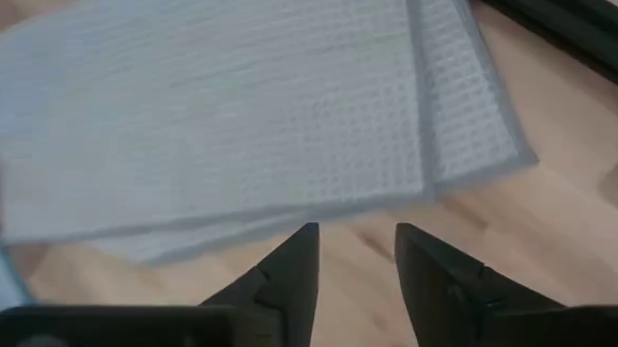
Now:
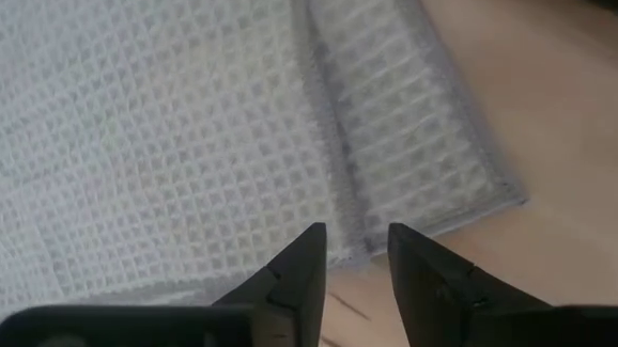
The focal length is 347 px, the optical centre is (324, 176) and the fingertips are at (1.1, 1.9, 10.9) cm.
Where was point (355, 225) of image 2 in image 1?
[428, 172]
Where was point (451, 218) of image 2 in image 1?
[490, 171]
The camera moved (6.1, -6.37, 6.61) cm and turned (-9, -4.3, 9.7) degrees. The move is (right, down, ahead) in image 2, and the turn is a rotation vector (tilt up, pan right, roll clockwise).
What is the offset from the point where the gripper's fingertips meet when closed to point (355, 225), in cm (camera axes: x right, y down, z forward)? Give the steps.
Match in image 1: (428, 172)
Lens distortion: small
Corrected for the turn = (428, 172) rotated by (9, 4.3, -9.7) degrees = (452, 96)
Parallax in y = 96 - 225 = -129 px
Pixels from centre = 96 - 176 = -80 px
Depth = (focal length · move down - pixels from centre · move ahead) / parallax = (347 · (-6.37) - (-80) · 6.61) / (-129) = (-2210.39 - (-528.8)) / (-129) = -1681.59 / (-129) = 13.0 cm
Right of the camera = (x - centre x) · depth / focal length = (355 - 324) · 13.0 / 347 = 1.2 cm
Down from the camera = (y - centre y) · depth / focal length = (225 - 176) · 13.0 / 347 = 1.8 cm
From the fingertips = (right, down, depth) - fingertips = (1.2, 1.8, 13.0) - (1.1, 1.9, 10.9) = (0.1, -0.1, 2.1) cm
Between the fingers? no
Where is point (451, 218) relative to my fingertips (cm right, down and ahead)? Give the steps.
Match in image 1: (490, 171)
Lens distortion: small
Corrected for the turn = (490, 171) rotated by (9, 4.3, -9.7) degrees = (519, 83)
Parallax in y = 83 - 218 = -135 px
Pixels from centre = 83 - 176 = -93 px
Depth = (focal length · move down - pixels from centre · move ahead) / parallax = (347 · (-6.37) - (-93) · 6.61) / (-135) = (-2210.39 - (-614.73)) / (-135) = -1595.66 / (-135) = 11.8 cm
Right of the camera = (x - centre x) · depth / focal length = (451 - 324) · 11.8 / 347 = 4.3 cm
Down from the camera = (y - centre y) · depth / focal length = (218 - 176) · 11.8 / 347 = 1.4 cm
From the fingertips = (right, down, depth) - fingertips = (4.3, 1.4, 11.8) - (1.1, 1.9, 10.9) = (3.2, -0.5, 0.9) cm
Between the fingers? maybe
